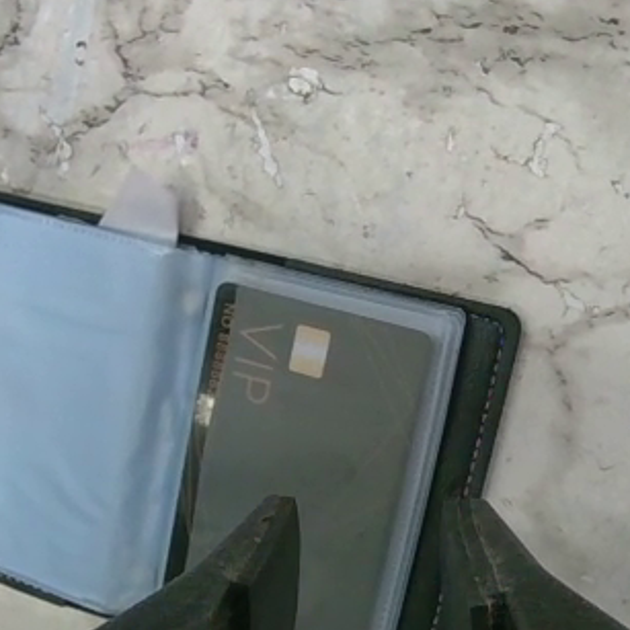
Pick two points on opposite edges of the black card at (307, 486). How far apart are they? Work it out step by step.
Real size ≈ 5.3 cm
Edge pixels: (188, 466), (401, 502)
Size in pixels = √((401 - 188)² + (502 - 466)²) = 216 px
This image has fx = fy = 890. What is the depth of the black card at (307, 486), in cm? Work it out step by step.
Distance from the camera = focal length · real size / size in pixels = 890 · 5.3 / 216 = 21.8 cm
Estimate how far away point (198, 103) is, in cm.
21.6
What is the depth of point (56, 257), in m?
0.220
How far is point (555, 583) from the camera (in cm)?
10.3
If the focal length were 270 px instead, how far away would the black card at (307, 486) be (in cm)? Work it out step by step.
Distance from the camera = focal length · real size / size in pixels = 270 · 5.3 / 216 = 6.6 cm
